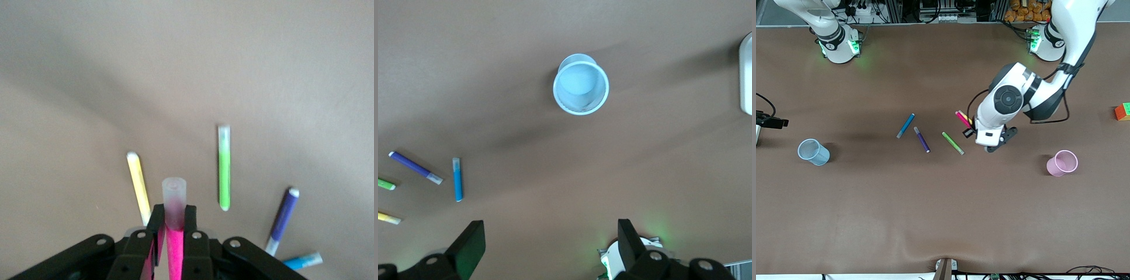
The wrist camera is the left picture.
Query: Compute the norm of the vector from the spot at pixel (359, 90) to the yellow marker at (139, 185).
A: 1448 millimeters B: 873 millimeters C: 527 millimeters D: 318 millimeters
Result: D: 318 millimeters
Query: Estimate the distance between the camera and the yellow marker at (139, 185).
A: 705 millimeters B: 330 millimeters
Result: B: 330 millimeters
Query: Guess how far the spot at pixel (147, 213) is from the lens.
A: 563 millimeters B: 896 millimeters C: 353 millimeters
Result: C: 353 millimeters
